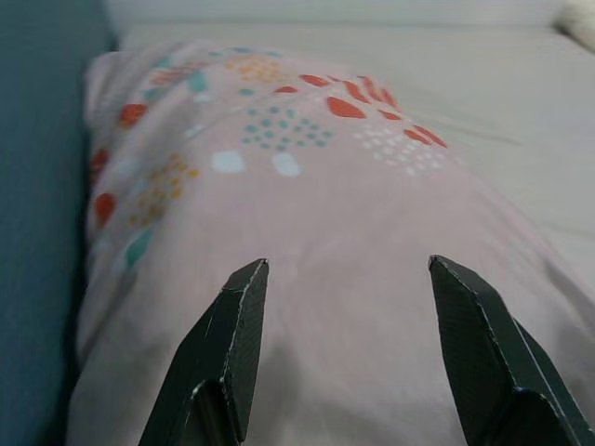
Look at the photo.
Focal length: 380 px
The z-distance from the camera to the spot at <184, 407> is six centimetres.
The z-distance from the camera to the spot at <404, 416> is fifteen centimetres.
The z-distance from the camera to the spot at <462, 170> is twenty-eight centimetres.
The z-distance from the camera to the spot at <252, 82> is thirty-one centimetres.
The z-distance from the camera to the spot at <62, 136> is thirty-one centimetres.
The z-distance from the camera to the spot at <32, 88> is twenty-seven centimetres.
From the viewpoint of this photo, the spot at <138, 200> is twenty-four centimetres away.
Measured in 3D, the distance from the spot at <32, 88> to the spot at <462, 170> is thirty-two centimetres.
